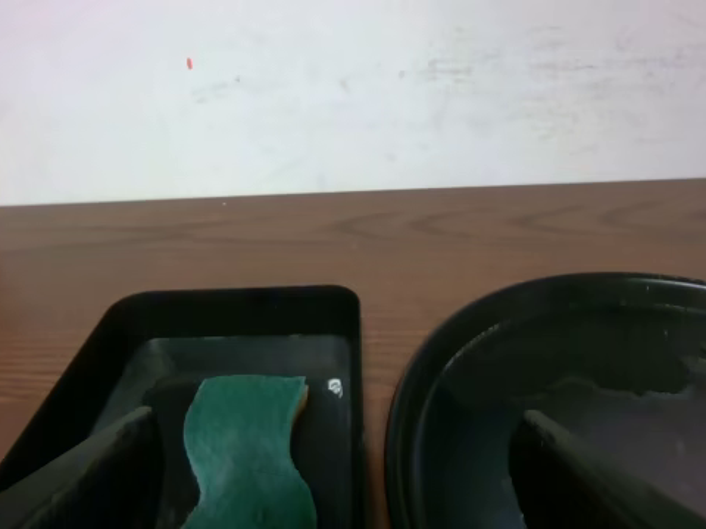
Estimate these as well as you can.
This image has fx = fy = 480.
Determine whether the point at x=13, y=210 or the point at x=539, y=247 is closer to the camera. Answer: the point at x=539, y=247
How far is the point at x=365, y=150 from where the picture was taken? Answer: 58.9cm
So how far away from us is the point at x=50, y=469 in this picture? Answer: 6.6cm
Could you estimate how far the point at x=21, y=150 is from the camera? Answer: 58.6cm
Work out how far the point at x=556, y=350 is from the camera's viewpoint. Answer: 35.0cm
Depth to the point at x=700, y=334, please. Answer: 35.5cm
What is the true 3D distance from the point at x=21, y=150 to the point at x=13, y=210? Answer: 8.7cm
